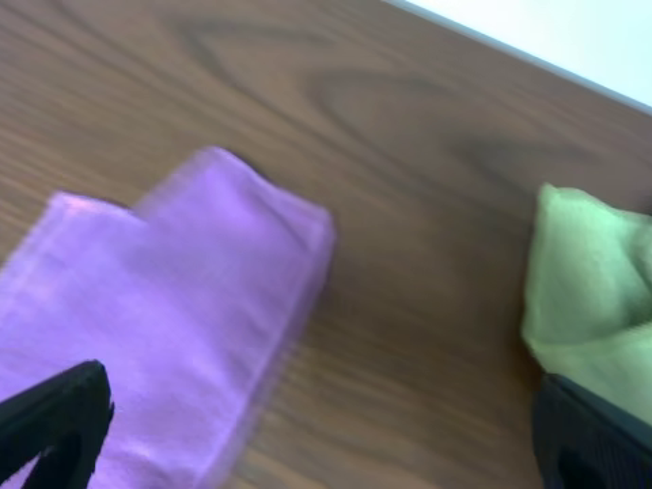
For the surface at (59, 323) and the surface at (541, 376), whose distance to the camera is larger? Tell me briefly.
Farther: the surface at (541, 376)
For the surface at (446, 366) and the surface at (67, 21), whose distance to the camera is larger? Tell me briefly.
Farther: the surface at (67, 21)
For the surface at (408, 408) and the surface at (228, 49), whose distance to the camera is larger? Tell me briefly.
Farther: the surface at (228, 49)
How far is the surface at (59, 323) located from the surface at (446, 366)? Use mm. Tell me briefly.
Just about 203 mm.
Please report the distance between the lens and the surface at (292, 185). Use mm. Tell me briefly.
Estimated at 268 mm.
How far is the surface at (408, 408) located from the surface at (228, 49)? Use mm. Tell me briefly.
It's about 253 mm.
